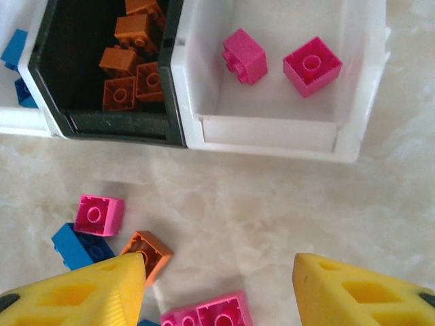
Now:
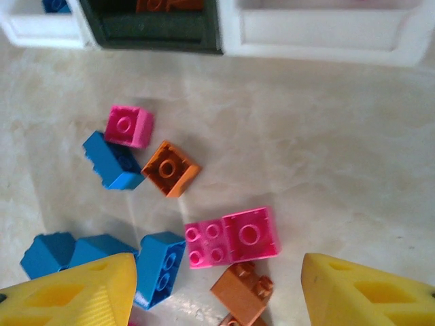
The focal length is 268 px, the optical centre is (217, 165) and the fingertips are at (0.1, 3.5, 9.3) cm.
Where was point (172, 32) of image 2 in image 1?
[139, 128]
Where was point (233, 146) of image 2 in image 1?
[202, 229]
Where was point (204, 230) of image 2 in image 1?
[180, 322]
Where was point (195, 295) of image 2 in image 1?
out of view
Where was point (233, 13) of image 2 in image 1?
[194, 118]
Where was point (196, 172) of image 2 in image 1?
[168, 259]
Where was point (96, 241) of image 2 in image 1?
out of view
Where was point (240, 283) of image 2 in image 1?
out of view
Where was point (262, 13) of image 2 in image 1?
[218, 119]
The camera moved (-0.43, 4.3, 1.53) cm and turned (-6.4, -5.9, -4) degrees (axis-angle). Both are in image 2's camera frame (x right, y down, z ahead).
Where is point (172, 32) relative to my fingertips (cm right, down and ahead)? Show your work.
Same point in image 1: (139, 128)
Lens distortion: small
Without the rotation = (139, 128) rotated by (6.4, 5.9, 4) degrees = (171, 94)
Disparity in y = 94 - 32 = 62 px
Pixels from centre = 94 - 165 = -71 px
Depth = (focal length * move down - pixels from centre * move ahead) / disparity = (268 * 4.3 - (-71) * 1.53) / 62 = (1152.4 - (-108.63)) / 62 = 1261.03 / 62 = 20.3 cm
Right of the camera = (x - centre x) * depth / focal length = (172 - 217) * 20.3 / 268 = -3.4 cm
Down from the camera = (y - centre y) * depth / focal length = (32 - 165) * 20.3 / 268 = -10.1 cm
From the fingertips = (right, down, depth) - fingertips = (-3.4, -10.1, 20.3) - (0.1, 3.5, 9.3) = (-3.5, -13.6, 11.0) cm
Would closing now pinch that exact spot? no
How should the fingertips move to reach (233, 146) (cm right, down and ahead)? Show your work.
Same point in image 1: (202, 229)
Lens distortion: small
Without the rotation = (202, 229) rotated by (6.4, 5.9, 4) degrees = (226, 198)
Disparity in y = 198 - 146 = 52 px
Pixels from centre = 198 - 165 = 33 px
Depth = (focal length * move down - pixels from centre * move ahead) / disparity = (268 * 4.3 - 33 * 1.53) / 52 = (1152.4 - 50.49) / 52 = 1101.91 / 52 = 21.2 cm
Right of the camera = (x - centre x) * depth / focal length = (233 - 217) * 21.2 / 268 = 1.3 cm
Down from the camera = (y - centre y) * depth / focal length = (146 - 165) * 21.2 / 268 = -1.5 cm
From the fingertips = (right, down, depth) - fingertips = (1.3, -1.5, 21.2) - (0.1, 3.5, 9.3) = (1.2, -5.0, 11.9) cm
Would closing now pinch that exact spot? no
